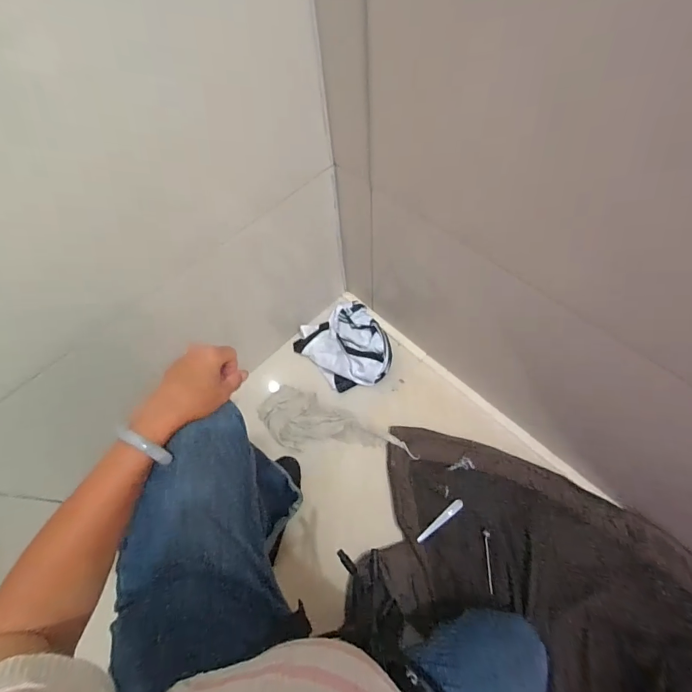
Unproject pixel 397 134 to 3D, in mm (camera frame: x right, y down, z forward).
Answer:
(77, -319, 570)

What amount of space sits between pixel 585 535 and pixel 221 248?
3.106ft

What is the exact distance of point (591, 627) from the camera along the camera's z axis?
0.683 m

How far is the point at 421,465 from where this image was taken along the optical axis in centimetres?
82.1

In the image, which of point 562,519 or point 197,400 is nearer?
point 197,400

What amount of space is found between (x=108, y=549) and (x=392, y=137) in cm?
63.0

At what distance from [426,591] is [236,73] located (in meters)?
0.990

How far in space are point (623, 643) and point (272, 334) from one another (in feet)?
3.070

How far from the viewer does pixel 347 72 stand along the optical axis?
1.756 ft

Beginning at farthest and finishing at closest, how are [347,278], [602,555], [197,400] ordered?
[347,278] > [602,555] > [197,400]

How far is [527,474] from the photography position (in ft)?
2.592

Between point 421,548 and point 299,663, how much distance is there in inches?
20.70

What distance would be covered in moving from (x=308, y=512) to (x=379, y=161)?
27.66 inches

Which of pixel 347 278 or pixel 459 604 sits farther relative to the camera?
pixel 347 278

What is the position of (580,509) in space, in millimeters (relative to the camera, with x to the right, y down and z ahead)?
(475, 331, 764)

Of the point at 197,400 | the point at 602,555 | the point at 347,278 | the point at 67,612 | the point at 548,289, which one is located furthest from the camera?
the point at 347,278

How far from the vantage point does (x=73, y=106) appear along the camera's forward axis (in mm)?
529

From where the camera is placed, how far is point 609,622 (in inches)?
27.10

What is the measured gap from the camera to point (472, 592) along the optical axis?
28.06 inches

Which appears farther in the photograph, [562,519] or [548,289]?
[562,519]

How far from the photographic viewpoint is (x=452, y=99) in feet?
1.647

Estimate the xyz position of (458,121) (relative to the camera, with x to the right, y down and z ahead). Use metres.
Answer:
(0.155, -0.310, 0.520)

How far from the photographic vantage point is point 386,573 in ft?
2.373
